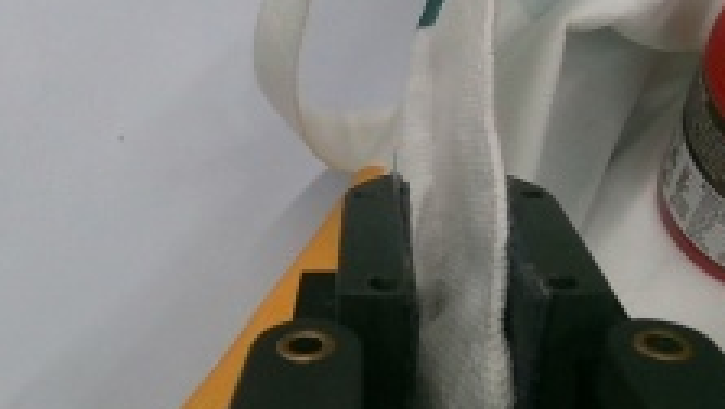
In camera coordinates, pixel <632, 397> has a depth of 0.07 m.
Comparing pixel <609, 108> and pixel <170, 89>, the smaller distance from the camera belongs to pixel <609, 108>.
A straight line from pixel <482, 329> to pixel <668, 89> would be 0.17 m long.
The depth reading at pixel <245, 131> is 0.25 m.
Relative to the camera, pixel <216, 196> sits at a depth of 0.24 m.
